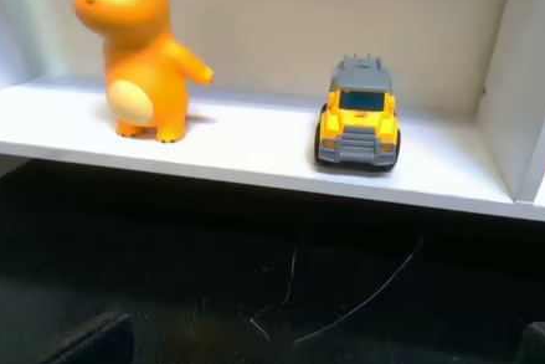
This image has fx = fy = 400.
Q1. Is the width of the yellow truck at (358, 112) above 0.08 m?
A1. No

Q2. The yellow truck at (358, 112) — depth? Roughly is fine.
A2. ~11 in

